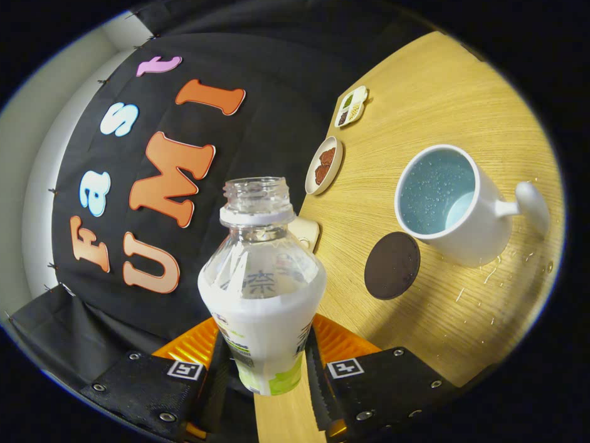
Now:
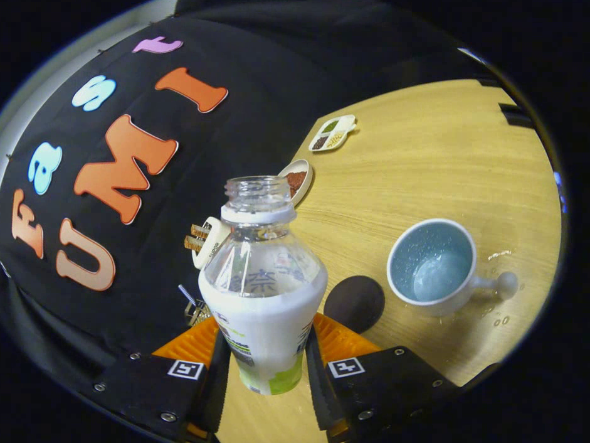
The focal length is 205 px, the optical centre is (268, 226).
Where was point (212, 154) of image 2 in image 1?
[249, 150]
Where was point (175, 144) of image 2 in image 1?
[212, 148]
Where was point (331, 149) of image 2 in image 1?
[353, 120]
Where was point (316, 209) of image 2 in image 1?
[350, 179]
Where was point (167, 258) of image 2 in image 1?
hidden
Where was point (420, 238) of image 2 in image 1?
[427, 172]
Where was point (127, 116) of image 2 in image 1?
[160, 133]
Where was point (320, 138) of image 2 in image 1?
[342, 114]
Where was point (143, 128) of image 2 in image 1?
[178, 140]
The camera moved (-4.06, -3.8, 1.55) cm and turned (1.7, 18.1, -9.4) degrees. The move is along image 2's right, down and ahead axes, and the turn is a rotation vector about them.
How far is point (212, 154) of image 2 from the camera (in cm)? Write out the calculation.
Same point in image 1: (249, 150)
Lens distortion: too large to triangulate
Depth by eye ≈ 60.4 cm
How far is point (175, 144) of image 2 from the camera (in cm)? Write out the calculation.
Same point in image 1: (212, 148)
Lens distortion: too large to triangulate
Depth by eye ≈ 55.0 cm
